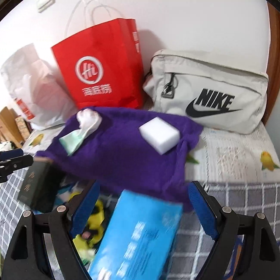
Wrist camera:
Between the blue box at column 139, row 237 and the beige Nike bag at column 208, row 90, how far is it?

30.2 cm

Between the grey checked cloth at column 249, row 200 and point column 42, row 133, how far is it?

65.6 cm

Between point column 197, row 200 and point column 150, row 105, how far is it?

36.0 cm

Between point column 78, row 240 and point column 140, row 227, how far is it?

9.9 cm

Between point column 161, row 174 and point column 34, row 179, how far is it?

26.8 cm

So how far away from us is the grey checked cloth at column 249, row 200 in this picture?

16.0 cm

